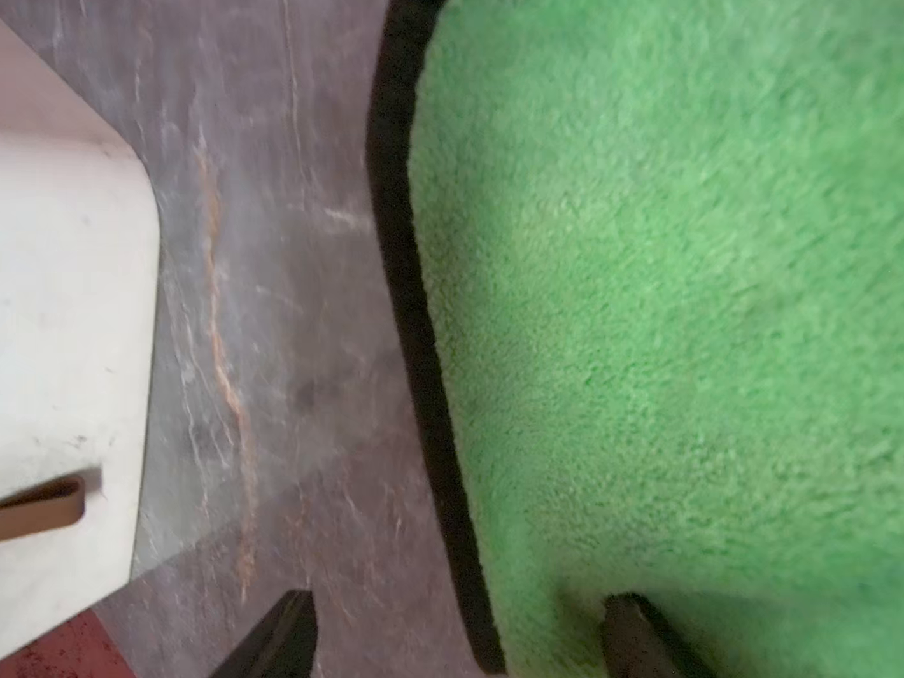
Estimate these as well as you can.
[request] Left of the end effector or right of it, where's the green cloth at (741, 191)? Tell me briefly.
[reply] In this image, the green cloth at (741, 191) sits on the gripper's right.
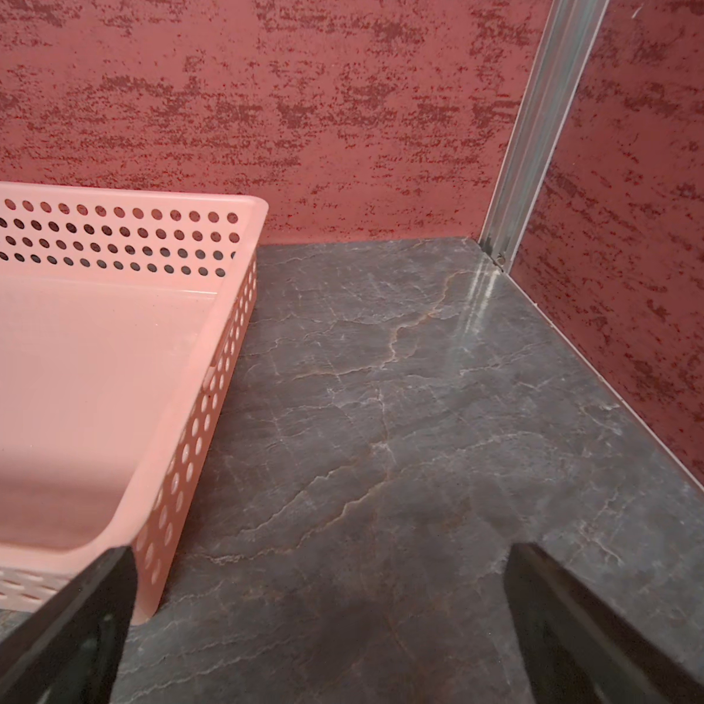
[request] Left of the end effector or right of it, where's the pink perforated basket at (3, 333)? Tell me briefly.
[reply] In this image, the pink perforated basket at (3, 333) sits on the gripper's left.
